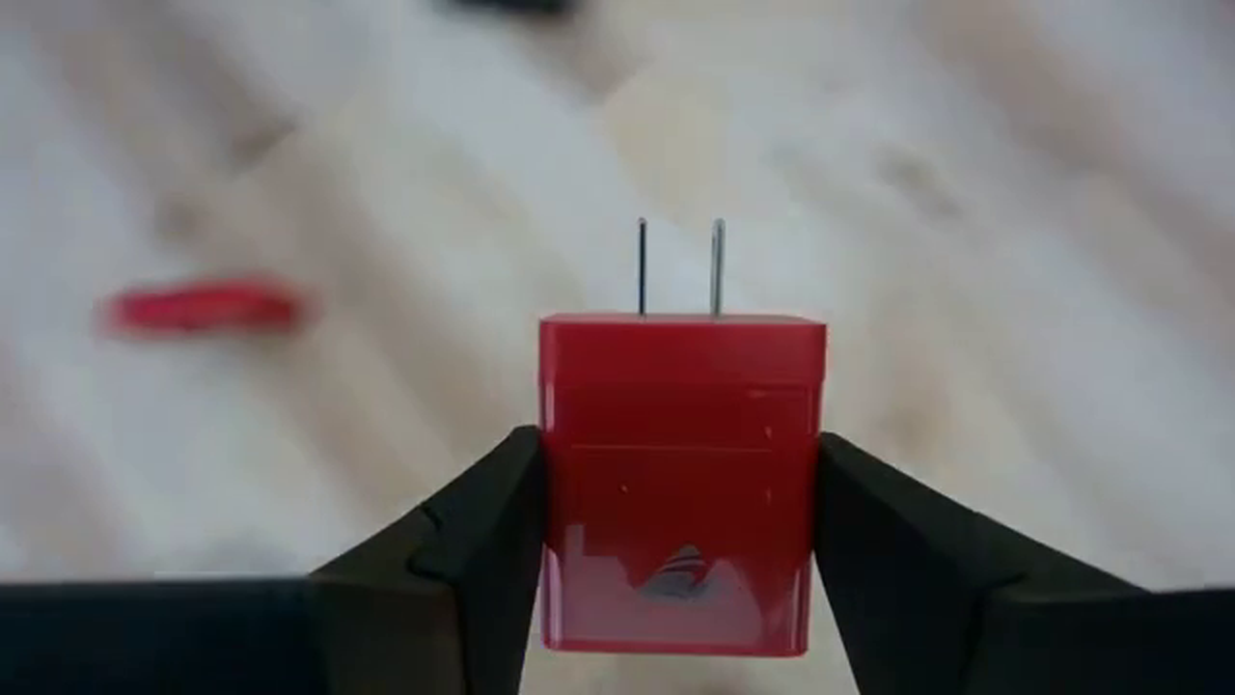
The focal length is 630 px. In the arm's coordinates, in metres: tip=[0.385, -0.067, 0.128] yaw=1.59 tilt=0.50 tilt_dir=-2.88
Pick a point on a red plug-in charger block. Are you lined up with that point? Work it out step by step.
Red plug-in charger block: pixel (680, 394)
Going straight down, the gripper lands at: (677, 457)
Offset right in the picture ≈ 0.001 m
Offset up in the picture ≈ 0.010 m
Picture right, in the arm's axes = (cos(yaw), sin(yaw)) = (cos(1.59), sin(1.59)) = (-0.019, 1.000)
Picture up, in the arm's axes = (-sin(yaw), cos(yaw)) = (-1.000, -0.019)
Move = offset right × picture right + offset up × picture up = 0.001 × (-0.019, 1.000) + 0.010 × (-1.000, -0.019) = (-0.010, 0.001) m
Target = tip + move = (0.385, -0.067) + (-0.010, 0.001) = (0.375, -0.066) m
Length of the move = √((-0.010)² + 0.001²) = 0.010 m
Lined up (within 0.02 m)? 0.010 < 0.02, so yes
